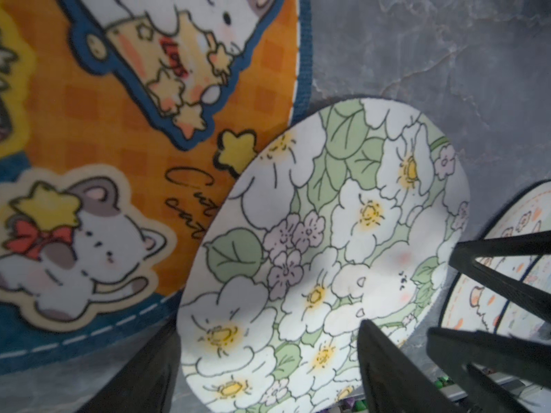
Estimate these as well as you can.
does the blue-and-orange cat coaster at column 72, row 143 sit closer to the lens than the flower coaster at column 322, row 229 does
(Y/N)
Y

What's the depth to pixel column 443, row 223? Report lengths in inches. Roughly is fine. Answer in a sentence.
From where the picture was taken, pixel column 443, row 223 is about 6in away.

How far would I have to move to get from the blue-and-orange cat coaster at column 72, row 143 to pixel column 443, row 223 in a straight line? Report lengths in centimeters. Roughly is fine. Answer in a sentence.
The segment joining the blue-and-orange cat coaster at column 72, row 143 and pixel column 443, row 223 has a length of 19cm.

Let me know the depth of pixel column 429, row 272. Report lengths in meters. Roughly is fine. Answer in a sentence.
The distance from the camera to pixel column 429, row 272 is 0.17m.

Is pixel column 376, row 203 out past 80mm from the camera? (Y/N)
Y

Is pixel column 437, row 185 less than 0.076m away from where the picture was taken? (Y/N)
N

